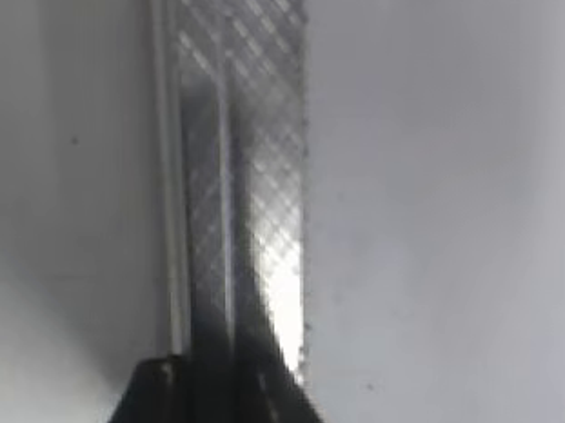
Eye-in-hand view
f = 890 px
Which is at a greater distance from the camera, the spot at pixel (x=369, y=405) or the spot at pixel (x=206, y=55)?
Of the two, the spot at pixel (x=369, y=405) and the spot at pixel (x=206, y=55), the farther is the spot at pixel (x=369, y=405).
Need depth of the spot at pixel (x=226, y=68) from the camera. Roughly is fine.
The depth of the spot at pixel (x=226, y=68) is 11 centimeters.
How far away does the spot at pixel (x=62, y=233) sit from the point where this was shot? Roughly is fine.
The distance from the camera to the spot at pixel (x=62, y=233) is 12 centimeters.
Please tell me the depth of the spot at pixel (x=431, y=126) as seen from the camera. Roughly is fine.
Seen from the camera, the spot at pixel (x=431, y=126) lies at a depth of 12 centimeters.
